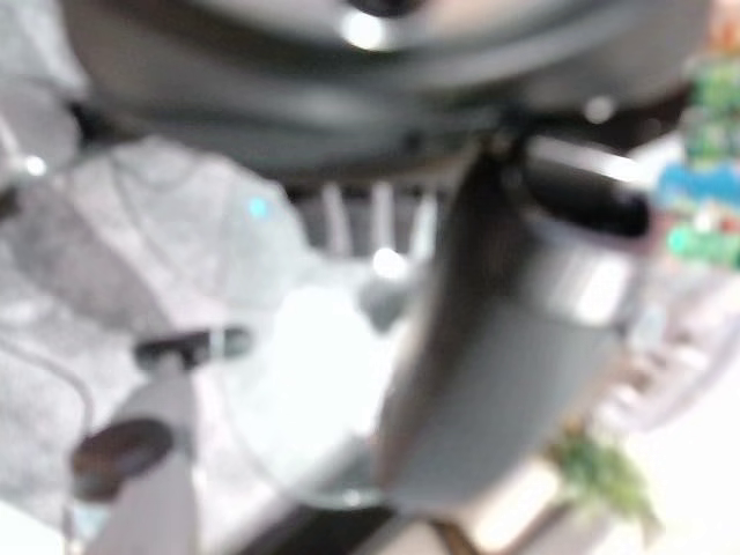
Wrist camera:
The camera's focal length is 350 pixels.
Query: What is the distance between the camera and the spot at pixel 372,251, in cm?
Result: 17.0
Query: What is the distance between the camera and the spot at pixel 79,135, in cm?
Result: 38.9
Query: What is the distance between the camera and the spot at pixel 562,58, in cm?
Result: 4.3
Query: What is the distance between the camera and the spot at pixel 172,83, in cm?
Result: 4.3
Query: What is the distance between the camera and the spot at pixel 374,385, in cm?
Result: 31.4
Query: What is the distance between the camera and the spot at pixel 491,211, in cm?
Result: 4.5
